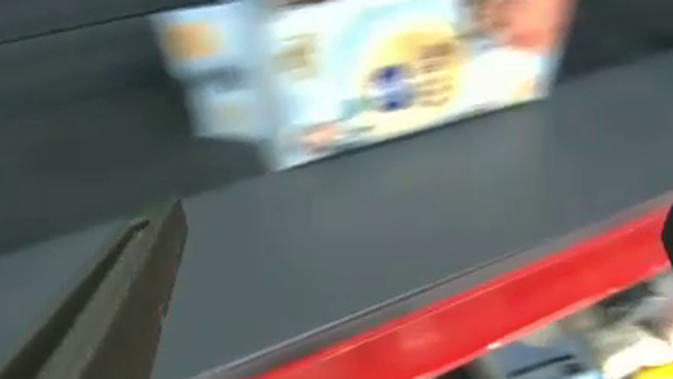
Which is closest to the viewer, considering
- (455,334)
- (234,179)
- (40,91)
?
(455,334)

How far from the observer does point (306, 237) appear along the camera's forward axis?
363 millimetres

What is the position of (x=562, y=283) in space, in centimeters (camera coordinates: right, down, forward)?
(13.0, 5.4, 35.0)

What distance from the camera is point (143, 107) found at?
49.7 cm

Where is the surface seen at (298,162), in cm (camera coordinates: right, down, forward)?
(-2.4, -1.7, 41.2)

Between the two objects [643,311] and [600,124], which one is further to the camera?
[643,311]

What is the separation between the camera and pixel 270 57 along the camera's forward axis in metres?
0.36

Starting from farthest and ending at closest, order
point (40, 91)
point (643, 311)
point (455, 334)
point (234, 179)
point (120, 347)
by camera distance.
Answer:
point (643, 311)
point (40, 91)
point (234, 179)
point (455, 334)
point (120, 347)

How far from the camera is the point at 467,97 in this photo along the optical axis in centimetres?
42.3

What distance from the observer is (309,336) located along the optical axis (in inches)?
12.06

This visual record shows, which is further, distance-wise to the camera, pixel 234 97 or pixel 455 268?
pixel 234 97

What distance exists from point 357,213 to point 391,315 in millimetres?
80

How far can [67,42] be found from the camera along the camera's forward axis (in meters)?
0.50

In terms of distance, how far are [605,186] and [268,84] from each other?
8.41 inches

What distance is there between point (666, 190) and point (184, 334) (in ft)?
0.95

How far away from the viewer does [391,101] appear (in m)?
0.40

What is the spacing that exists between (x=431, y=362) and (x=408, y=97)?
168mm

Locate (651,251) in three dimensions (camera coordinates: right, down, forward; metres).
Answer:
(0.192, 0.037, 0.369)

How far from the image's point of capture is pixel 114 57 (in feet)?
1.70

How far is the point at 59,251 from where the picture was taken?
0.38 m

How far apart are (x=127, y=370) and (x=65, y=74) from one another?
0.46 meters

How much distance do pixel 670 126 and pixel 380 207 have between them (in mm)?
217
